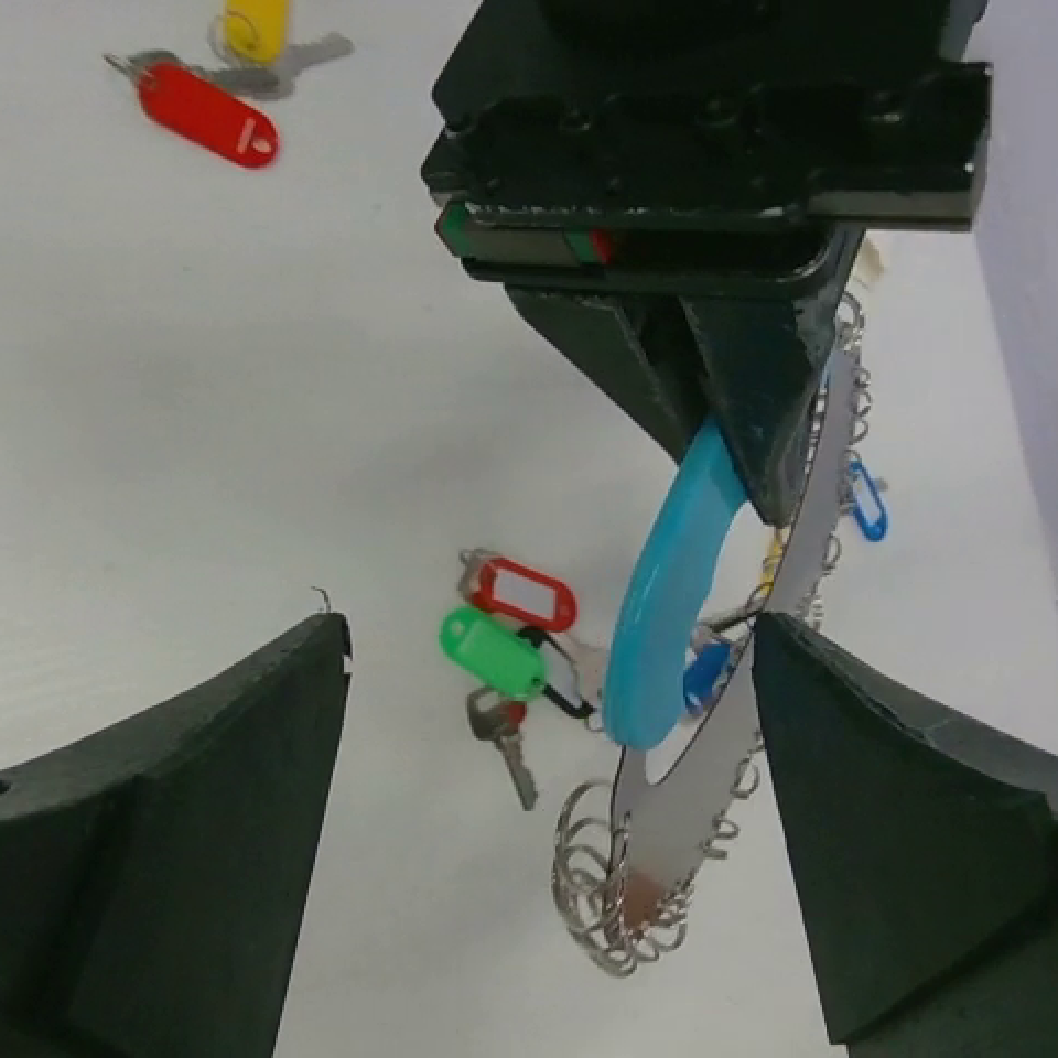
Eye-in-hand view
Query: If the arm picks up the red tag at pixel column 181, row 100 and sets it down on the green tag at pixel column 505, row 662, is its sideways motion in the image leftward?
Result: no
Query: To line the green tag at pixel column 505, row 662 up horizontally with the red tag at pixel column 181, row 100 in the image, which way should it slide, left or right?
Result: left
